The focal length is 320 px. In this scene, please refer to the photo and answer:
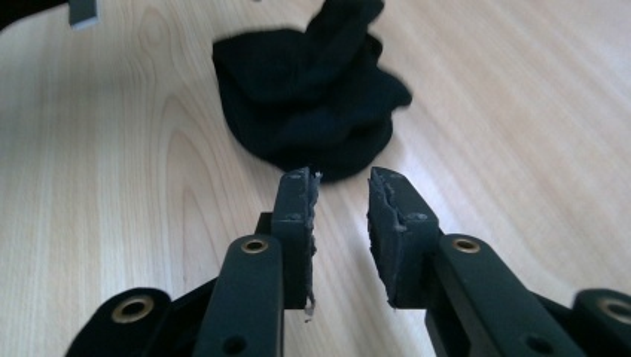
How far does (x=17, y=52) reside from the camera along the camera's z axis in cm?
23.5

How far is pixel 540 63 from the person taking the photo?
0.167 m

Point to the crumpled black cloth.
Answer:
(313, 89)

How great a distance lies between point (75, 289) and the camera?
0.144 metres

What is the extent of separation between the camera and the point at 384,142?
153 millimetres

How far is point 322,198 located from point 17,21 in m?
0.291

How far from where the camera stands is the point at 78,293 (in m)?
0.143

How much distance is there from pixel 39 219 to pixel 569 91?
273 millimetres

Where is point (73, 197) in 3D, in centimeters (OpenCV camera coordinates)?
(-12.6, 1.0, 16.8)

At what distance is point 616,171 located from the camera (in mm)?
135

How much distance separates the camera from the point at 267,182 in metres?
0.156

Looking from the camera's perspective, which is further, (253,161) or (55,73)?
(55,73)

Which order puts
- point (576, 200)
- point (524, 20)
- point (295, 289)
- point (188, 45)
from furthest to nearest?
point (188, 45), point (524, 20), point (576, 200), point (295, 289)

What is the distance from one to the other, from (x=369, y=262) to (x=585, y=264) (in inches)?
3.15

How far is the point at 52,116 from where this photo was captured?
19.9 centimetres

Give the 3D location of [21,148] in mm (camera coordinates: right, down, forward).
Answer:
(-173, -18, 190)

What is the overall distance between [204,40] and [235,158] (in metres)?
0.098

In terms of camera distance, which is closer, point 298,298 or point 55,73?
point 298,298
